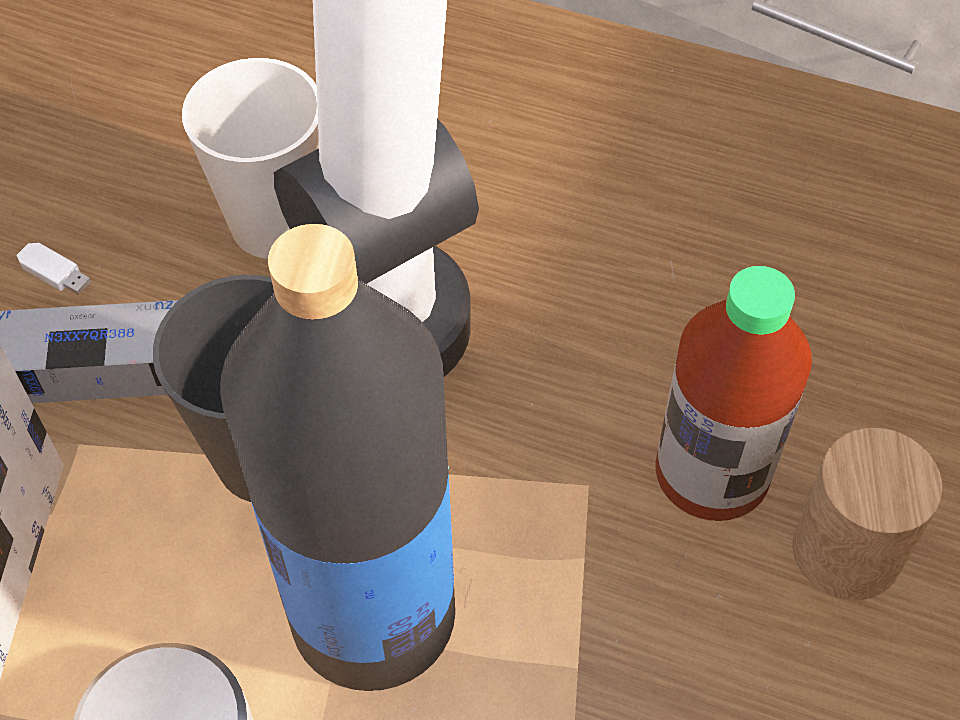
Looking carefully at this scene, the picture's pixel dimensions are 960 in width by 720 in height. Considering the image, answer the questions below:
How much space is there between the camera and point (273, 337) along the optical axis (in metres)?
0.514

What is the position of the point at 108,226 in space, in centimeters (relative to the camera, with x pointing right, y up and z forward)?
(-23.5, 8.5, 89.8)

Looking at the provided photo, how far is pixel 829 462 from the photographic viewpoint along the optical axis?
70.9 cm

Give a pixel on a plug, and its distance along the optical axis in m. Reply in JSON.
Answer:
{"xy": [52, 268], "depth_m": 0.869}

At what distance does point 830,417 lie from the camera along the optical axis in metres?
0.819

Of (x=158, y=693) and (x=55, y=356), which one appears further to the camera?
(x=55, y=356)

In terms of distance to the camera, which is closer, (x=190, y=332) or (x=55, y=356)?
(x=190, y=332)

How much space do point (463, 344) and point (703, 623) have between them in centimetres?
21.2

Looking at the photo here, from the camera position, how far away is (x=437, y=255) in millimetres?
840

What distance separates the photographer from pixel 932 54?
1.289 meters

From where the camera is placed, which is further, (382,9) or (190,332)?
(190,332)

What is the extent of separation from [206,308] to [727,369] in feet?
0.884

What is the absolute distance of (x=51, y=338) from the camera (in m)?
0.807

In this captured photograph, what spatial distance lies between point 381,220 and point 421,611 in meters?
0.195

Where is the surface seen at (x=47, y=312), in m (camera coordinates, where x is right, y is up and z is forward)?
(-0.249, 0.027, 0.817)

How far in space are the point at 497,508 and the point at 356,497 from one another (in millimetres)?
244

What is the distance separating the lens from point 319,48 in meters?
0.617

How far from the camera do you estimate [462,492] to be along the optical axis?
2.598 feet
